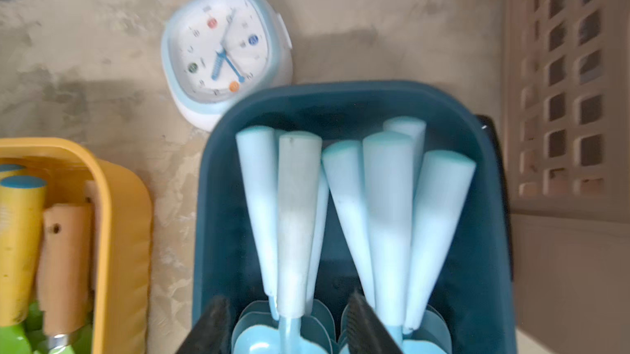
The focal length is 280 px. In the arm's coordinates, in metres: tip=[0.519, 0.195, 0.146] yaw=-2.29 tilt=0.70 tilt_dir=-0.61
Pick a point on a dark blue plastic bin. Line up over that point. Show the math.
Dark blue plastic bin: at (488, 259)
Where the gripper would land: (300, 282)
Gap right in the picture ≈ 0.100 m
Gap up in the picture ≈ 0.015 m
Picture right, in the arm's axes = (cos(yaw), sin(yaw)) = (cos(-2.29), sin(-2.29)) = (-0.659, -0.752)
Picture up, in the arm's axes = (-sin(yaw), cos(yaw)) = (0.752, -0.659)
Move = gap right × picture right + gap up × picture up = 0.100 × (-0.659, -0.752) + 0.015 × (0.752, -0.659) = (-0.055, -0.085) m
New position = tip + move = (0.519, 0.195) + (-0.055, -0.085) = (0.464, 0.110) m
Length of the move = √((-0.055)² + (-0.085)²) = 0.101 m
Lined up to begin with (within 0.02 m)? 0.101 ≥ 0.02, so no
